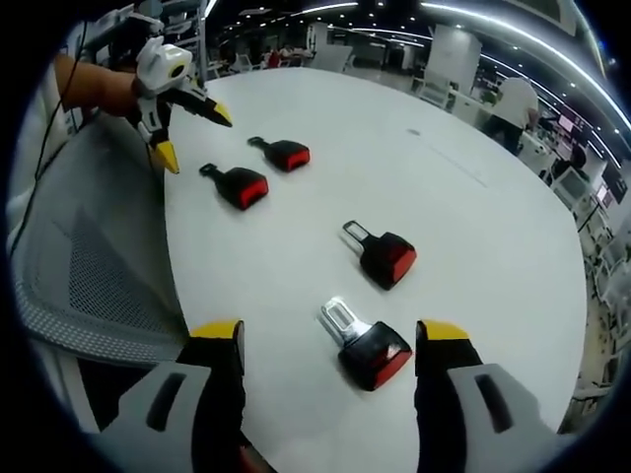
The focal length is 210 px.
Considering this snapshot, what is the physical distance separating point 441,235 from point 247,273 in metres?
0.267

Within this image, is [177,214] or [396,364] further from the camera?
[177,214]

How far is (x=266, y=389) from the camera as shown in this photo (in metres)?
0.137

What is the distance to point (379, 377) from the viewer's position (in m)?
0.131

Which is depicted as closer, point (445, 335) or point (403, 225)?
point (445, 335)

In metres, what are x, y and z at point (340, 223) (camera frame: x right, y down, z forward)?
(0.025, -0.017, 0.269)

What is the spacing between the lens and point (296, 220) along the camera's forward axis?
0.265 metres

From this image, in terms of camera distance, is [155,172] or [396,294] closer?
[396,294]

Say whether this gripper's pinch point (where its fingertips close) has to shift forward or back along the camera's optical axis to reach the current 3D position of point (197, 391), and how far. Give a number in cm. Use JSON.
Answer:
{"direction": "back", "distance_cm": 7.9}

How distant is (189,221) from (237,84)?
3.077 ft

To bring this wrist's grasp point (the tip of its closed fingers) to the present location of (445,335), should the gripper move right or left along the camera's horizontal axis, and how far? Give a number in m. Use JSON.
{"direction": "right", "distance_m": 0.056}

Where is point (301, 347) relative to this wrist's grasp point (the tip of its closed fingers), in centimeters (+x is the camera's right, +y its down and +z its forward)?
(-2.2, 3.7, 4.1)

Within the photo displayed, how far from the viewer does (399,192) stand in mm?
331

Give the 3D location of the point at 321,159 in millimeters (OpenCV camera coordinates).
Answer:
(1, -140, 364)

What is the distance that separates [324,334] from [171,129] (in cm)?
65.9

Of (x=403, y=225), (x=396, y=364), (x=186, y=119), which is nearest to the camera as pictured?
(x=396, y=364)

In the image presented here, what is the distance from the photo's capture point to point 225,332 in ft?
0.291

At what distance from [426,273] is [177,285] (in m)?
0.290

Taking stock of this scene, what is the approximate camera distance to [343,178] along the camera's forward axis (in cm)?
33.5

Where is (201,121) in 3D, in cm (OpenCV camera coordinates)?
(-34.6, -33.1, 46.6)

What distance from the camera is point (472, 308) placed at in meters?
0.198

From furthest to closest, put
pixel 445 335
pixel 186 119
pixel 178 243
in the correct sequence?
1. pixel 186 119
2. pixel 178 243
3. pixel 445 335

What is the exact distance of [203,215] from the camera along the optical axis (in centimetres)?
25.7

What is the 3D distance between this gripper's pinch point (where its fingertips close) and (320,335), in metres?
0.058

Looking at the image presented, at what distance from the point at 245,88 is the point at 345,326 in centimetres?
96.1

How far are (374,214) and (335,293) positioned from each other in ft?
0.439

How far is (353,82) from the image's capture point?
2.737 ft
